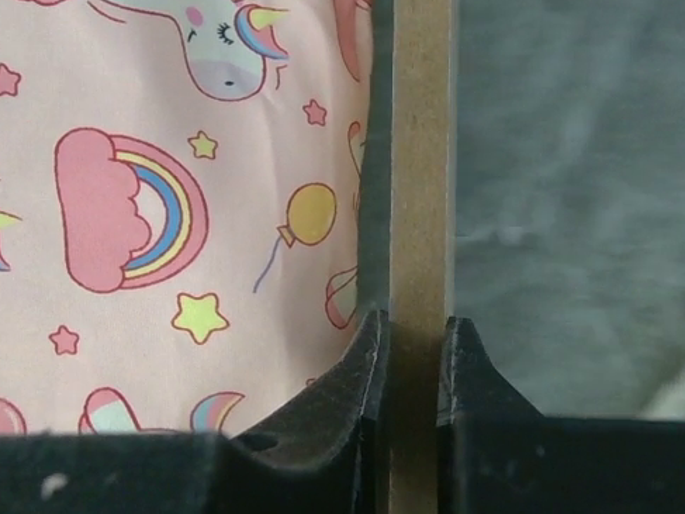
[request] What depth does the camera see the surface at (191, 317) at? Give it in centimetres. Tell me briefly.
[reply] About 22.3 cm.
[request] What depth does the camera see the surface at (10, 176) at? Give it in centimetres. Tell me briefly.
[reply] About 22.6 cm.
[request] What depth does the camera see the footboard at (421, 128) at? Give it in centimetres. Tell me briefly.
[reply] About 12.6 cm.
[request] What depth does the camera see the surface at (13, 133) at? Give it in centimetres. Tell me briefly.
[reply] About 22.6 cm.
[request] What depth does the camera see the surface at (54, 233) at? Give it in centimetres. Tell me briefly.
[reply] About 22.6 cm.
